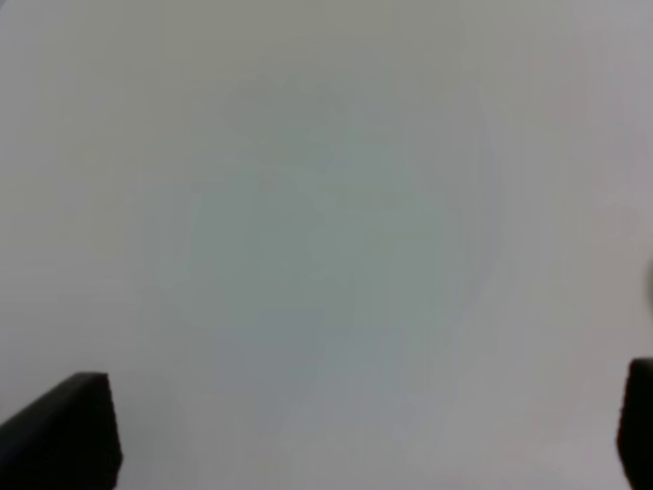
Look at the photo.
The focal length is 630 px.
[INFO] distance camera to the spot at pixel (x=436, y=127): 20.5 in
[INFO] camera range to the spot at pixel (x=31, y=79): 20.3 in
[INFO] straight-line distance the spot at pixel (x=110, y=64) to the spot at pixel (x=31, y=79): 2.4 in
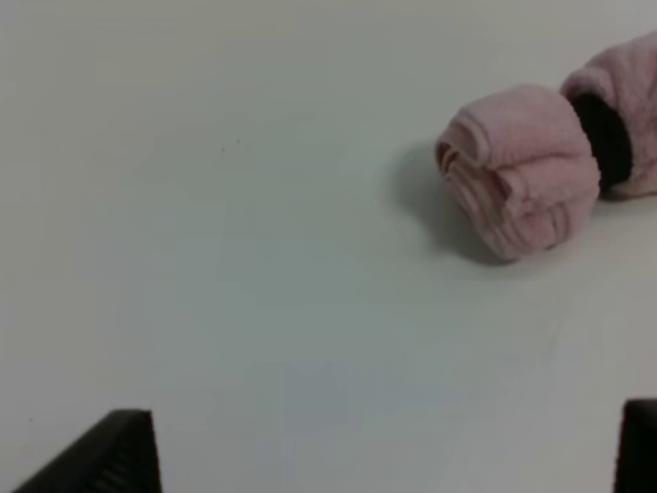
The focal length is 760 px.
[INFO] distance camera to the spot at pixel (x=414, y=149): 20.1 in
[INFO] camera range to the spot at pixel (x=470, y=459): 14.2 in
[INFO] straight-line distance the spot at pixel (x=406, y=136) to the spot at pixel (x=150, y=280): 7.8 in
